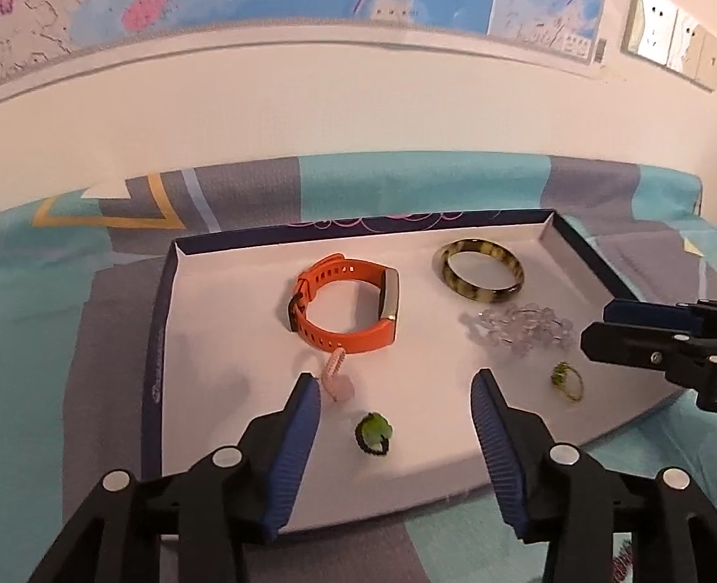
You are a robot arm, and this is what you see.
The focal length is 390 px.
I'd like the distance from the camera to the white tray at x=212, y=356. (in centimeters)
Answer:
20.7 cm
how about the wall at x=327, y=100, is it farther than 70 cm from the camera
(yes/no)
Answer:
no
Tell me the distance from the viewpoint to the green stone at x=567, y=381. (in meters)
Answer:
0.206 m
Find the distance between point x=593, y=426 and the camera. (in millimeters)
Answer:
183 mm
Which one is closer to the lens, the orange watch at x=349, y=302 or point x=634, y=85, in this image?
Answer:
the orange watch at x=349, y=302
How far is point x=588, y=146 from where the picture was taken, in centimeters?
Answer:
37.3 cm
